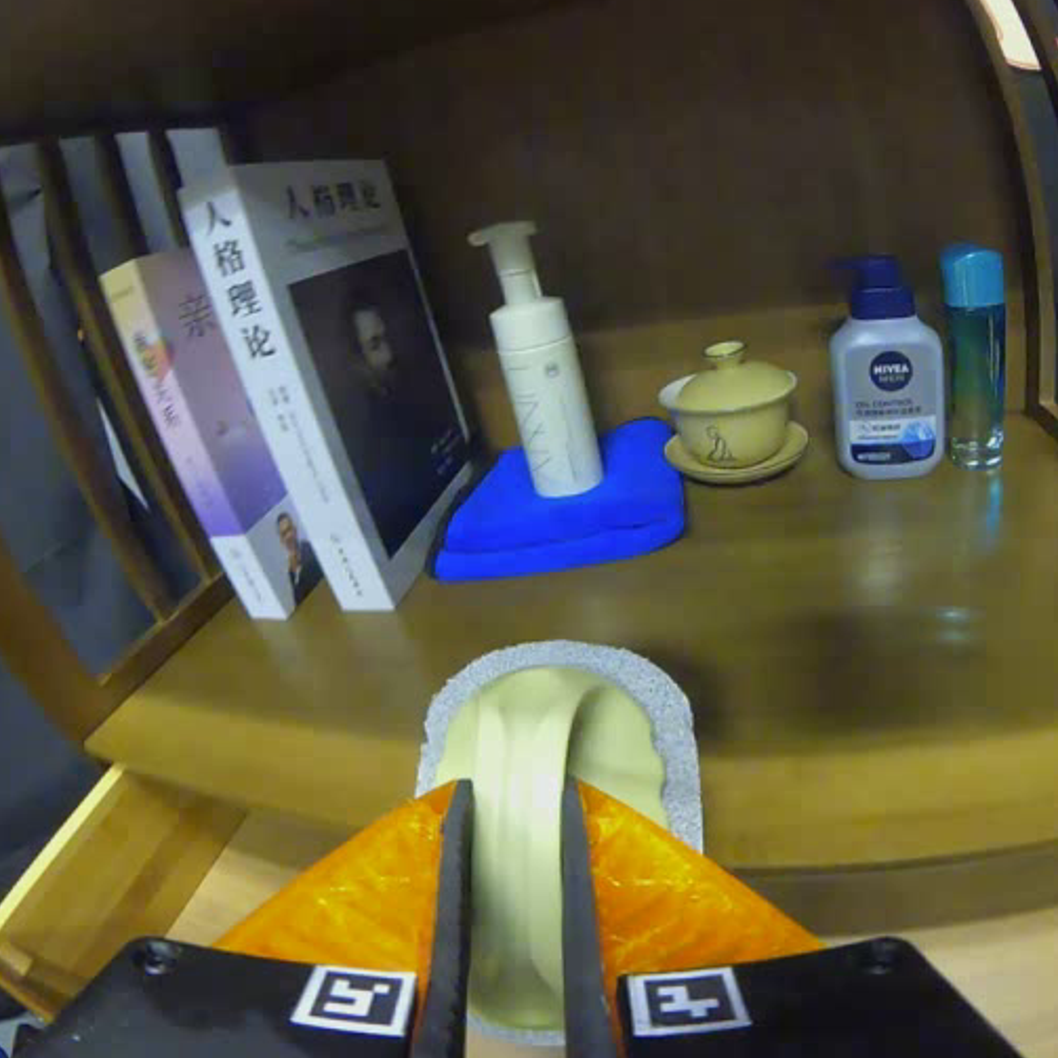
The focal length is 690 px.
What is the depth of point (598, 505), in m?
0.359
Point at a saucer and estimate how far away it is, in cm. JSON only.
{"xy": [762, 470], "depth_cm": 38.0}
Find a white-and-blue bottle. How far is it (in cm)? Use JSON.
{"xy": [884, 343], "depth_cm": 31.6}
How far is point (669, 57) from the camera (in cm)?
33.8
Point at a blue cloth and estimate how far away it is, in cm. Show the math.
Location: (520, 533)
Endpoints: (443, 535), (680, 476)
Size in the image = sqrt((680 - 443)**2 + (535 - 476)**2) = 244 px
Real size ~ 13.7 cm
Depth = focal length * real size / size in the image = 690 * 13.7 / 244 = 38.7 cm
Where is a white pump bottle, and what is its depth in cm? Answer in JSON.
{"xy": [529, 322], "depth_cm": 36.5}
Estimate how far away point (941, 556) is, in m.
0.284
